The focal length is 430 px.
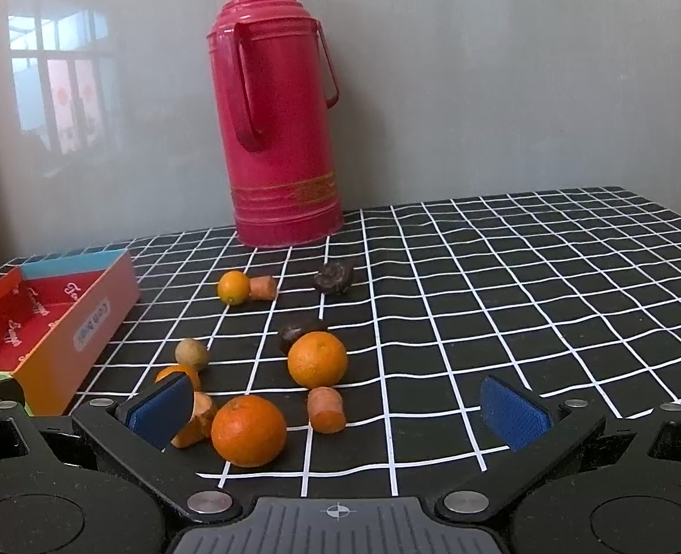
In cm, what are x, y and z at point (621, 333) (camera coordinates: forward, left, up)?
(29.0, -22.0, -4.5)

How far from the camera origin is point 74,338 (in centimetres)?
30.9

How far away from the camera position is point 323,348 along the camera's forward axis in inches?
11.02

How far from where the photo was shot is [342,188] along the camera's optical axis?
0.676 meters

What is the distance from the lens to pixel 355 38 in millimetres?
589

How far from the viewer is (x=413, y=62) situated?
1.978 feet

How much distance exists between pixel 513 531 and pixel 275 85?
1.680ft

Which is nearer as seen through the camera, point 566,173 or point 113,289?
point 113,289

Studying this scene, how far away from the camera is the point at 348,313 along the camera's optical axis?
1.246 feet

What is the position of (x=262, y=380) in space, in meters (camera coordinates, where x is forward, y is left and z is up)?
(0.306, 0.056, -0.074)

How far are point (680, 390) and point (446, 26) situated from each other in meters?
0.588

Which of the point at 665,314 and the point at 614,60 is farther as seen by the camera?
the point at 614,60

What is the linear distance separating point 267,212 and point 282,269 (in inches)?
3.76

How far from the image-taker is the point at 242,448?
0.705ft

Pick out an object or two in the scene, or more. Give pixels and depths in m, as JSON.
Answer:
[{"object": "black grid-patterned worktop", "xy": [544, 311], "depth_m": 0.342}]

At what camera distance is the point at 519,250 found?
1.518 feet

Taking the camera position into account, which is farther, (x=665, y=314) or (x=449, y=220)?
(x=449, y=220)

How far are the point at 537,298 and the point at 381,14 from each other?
0.479m
